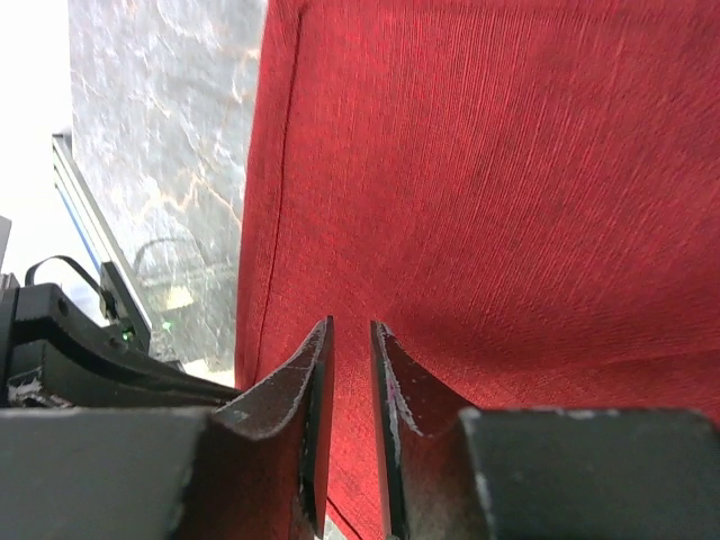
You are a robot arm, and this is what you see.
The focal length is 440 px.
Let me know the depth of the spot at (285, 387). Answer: Roughly 9.1 cm from the viewpoint.
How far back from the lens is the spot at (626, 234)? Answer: Roughly 10.9 cm from the viewpoint.
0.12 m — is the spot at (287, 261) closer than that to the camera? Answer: nope
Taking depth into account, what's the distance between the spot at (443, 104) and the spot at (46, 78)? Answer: Approximately 55.6 cm.
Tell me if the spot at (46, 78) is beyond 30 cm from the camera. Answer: yep
